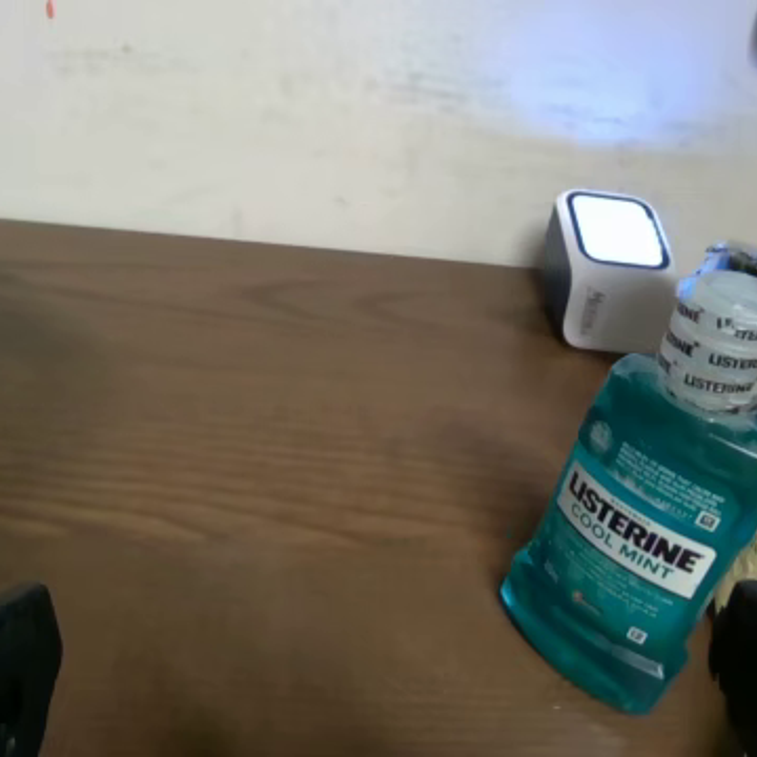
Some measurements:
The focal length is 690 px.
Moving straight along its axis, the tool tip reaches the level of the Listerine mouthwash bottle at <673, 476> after 11 cm.
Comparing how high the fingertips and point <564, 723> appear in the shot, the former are higher.
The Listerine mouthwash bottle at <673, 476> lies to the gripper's right.
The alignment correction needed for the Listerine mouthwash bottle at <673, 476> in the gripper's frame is 9 cm right and 5 cm down.
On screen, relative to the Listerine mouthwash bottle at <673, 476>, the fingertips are lower.
